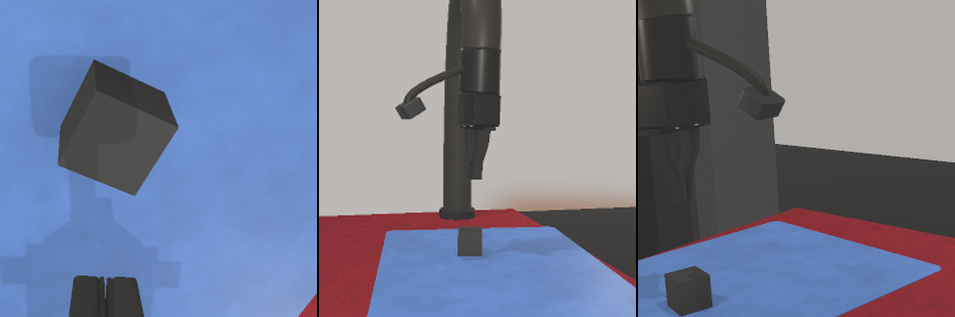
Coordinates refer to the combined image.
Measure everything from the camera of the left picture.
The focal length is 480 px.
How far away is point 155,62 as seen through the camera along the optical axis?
258mm

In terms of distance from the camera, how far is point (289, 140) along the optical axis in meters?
0.295

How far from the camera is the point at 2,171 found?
10.90 inches

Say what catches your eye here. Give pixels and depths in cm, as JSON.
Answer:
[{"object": "cube", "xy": [115, 129], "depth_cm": 22.6}]

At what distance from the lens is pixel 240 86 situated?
0.272 metres
